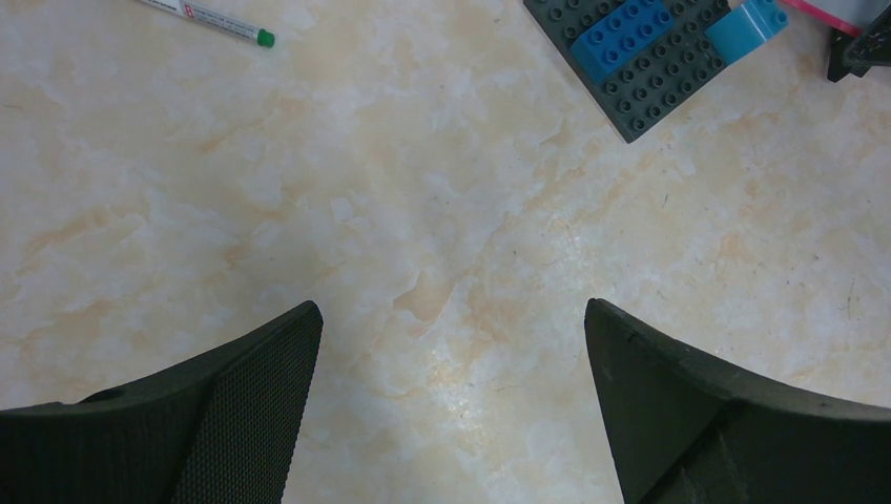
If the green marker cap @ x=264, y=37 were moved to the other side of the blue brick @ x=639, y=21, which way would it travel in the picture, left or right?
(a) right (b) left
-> (a) right
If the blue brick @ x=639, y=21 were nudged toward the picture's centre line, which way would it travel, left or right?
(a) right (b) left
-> (b) left
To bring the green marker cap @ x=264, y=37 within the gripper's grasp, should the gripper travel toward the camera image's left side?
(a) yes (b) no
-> (a) yes
